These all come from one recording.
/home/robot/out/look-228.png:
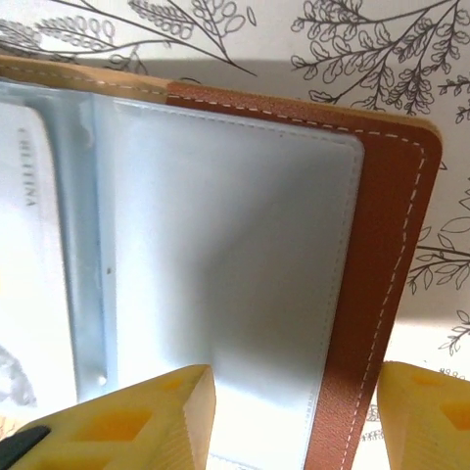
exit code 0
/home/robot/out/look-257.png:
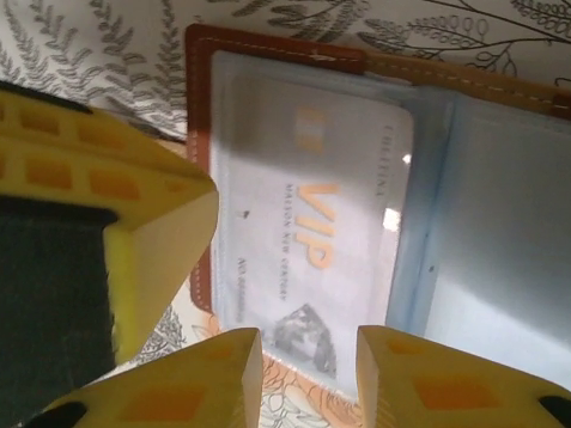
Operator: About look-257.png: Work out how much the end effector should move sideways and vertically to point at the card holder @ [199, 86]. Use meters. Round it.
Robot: That's 0.03 metres to the left and 0.03 metres up.
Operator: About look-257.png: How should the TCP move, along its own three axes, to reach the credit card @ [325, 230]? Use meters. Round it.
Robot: It's 0.00 metres to the right, 0.00 metres up and 0.04 metres forward.
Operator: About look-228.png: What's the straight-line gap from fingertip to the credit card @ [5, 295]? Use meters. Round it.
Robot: Something like 0.08 metres.
